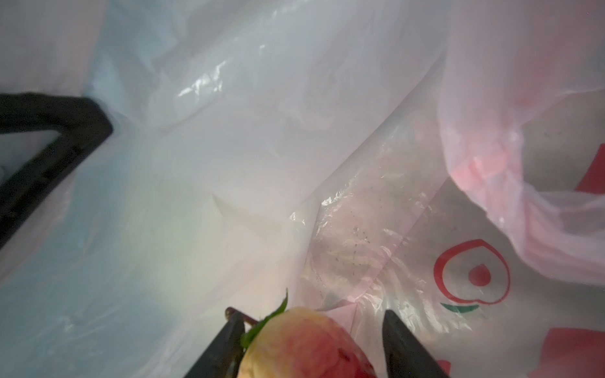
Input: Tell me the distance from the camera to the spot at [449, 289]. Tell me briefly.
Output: 6.7 inches.
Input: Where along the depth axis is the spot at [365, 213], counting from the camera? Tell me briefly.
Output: It's roughly 8.5 inches from the lens.
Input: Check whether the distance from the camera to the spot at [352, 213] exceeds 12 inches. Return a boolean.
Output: false
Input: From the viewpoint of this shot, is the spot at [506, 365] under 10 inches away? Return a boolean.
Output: true
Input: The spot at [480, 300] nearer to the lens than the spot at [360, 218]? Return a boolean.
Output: true
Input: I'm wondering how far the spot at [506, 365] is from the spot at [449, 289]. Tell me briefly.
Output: My estimate is 2.1 inches.
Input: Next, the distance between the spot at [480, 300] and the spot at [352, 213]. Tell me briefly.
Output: Just about 4.7 inches.
